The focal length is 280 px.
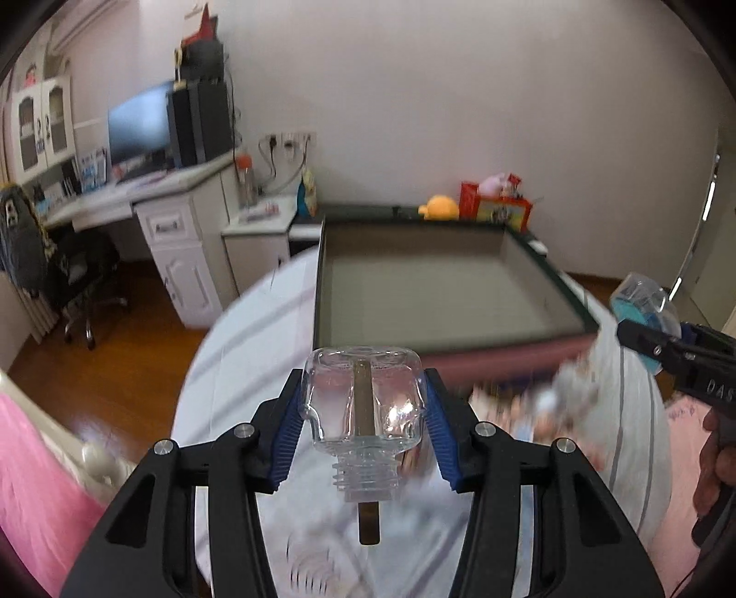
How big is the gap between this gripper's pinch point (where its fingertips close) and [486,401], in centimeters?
12.1

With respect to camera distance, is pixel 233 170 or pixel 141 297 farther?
pixel 141 297

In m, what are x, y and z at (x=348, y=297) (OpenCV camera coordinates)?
(-0.014, -0.006, 0.320)

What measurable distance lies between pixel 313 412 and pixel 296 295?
236mm

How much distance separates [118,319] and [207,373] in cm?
165.9

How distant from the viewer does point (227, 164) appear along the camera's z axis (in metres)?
1.053

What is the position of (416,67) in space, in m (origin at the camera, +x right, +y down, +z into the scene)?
(0.250, -1.069, 0.938)

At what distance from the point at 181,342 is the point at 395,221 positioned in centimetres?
124.3

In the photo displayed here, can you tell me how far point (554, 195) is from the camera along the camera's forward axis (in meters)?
1.281

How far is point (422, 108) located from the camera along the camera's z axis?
1.073 meters

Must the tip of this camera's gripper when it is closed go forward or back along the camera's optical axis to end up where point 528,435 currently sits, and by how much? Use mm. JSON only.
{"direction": "forward", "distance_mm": 31}

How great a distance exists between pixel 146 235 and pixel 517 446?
50.20 inches

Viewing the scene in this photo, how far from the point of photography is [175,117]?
76.2 centimetres

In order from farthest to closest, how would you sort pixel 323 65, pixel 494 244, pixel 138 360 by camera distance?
pixel 138 360 > pixel 323 65 > pixel 494 244

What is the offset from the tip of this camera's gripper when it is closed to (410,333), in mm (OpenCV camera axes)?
(49, -4, 149)

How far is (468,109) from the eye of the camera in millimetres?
1052

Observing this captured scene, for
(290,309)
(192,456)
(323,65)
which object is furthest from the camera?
(323,65)

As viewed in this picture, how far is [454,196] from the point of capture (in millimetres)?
1348

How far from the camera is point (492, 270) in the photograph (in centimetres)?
37.5

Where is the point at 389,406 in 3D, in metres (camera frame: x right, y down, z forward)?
(0.011, 0.040, 0.103)

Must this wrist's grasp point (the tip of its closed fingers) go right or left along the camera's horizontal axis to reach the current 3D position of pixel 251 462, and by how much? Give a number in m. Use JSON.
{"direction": "left", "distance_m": 0.030}

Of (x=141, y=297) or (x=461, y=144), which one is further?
(x=141, y=297)

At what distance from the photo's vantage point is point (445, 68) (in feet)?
3.048

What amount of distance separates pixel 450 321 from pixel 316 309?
148 mm

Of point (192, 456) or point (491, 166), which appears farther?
point (491, 166)

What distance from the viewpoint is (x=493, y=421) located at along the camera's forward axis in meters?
0.176

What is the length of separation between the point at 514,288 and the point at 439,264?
0.110 metres
